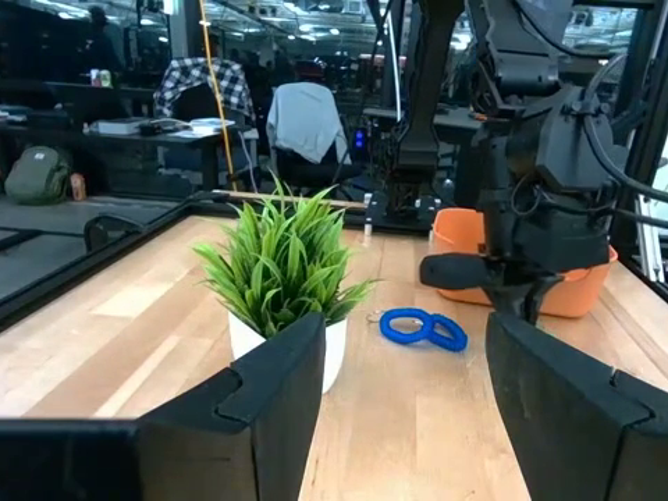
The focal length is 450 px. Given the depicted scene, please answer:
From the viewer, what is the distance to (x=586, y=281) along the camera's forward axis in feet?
1.534

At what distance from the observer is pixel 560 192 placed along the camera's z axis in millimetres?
331

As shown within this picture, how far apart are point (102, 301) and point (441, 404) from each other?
1.217 ft

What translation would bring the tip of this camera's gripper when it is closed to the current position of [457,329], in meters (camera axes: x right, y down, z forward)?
(0.108, 0.060, 0.344)

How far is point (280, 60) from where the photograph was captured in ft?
10.088

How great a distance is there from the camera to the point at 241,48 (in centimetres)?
305.0

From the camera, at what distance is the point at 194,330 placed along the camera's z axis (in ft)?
1.482

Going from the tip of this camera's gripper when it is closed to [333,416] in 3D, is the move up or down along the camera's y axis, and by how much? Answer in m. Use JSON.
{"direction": "down", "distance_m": 0.106}

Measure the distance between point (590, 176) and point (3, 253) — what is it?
2.668m

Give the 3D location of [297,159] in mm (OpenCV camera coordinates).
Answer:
(-120, -304, 1527)

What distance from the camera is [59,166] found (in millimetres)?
2780

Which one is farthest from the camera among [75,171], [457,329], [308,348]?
[75,171]

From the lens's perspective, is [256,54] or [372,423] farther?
[256,54]

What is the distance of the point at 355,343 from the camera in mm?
440

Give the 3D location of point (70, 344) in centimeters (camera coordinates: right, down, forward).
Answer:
(-23.8, 8.5, 42.3)

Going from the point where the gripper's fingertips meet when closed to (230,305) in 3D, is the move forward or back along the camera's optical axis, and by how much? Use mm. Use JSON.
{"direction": "forward", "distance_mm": 214}

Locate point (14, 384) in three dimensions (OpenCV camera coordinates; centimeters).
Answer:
(-25.0, 10.6, 36.9)

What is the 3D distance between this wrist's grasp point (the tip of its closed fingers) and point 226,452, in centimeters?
6.6

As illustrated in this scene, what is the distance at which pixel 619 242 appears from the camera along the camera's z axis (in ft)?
2.252

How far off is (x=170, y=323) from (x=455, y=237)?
380mm

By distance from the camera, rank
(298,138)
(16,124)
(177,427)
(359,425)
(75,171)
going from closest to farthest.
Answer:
1. (177,427)
2. (359,425)
3. (298,138)
4. (16,124)
5. (75,171)

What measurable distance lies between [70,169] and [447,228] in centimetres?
291.2

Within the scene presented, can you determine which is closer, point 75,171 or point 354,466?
point 354,466

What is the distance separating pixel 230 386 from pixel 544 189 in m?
0.334

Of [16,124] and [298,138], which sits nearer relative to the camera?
[298,138]

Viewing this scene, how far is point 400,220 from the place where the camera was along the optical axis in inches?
29.97

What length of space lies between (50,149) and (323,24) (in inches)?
72.57
